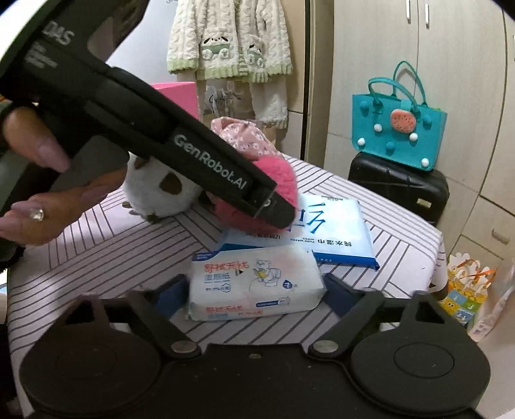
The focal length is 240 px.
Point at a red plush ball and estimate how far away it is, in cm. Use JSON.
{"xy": [274, 166], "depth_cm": 17.0}
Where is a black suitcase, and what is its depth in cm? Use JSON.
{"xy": [422, 192], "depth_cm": 57.3}
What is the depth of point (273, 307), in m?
0.133
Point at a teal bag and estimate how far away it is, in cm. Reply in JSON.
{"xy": [397, 130], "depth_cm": 57.1}
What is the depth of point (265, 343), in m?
0.124
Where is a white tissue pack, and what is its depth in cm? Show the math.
Pixel: (251, 282)
Endpoints: (189, 288), (320, 276)
Span in the image = sqrt((320 - 189)**2 + (288 - 276)**2) = 132 px
True span ~ 7.8 cm
Distance from the camera = focal length * true span / span in the image = 240 * 7.8 / 132 = 14.2 cm
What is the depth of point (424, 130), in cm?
52.6
